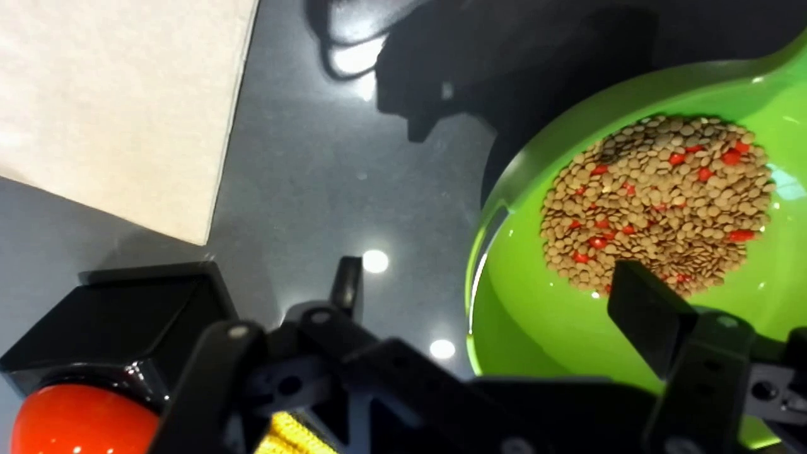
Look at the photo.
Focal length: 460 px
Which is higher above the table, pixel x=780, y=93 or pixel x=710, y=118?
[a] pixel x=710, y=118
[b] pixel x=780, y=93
[b]
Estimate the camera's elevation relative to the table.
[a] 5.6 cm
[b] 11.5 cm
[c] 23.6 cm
[c]
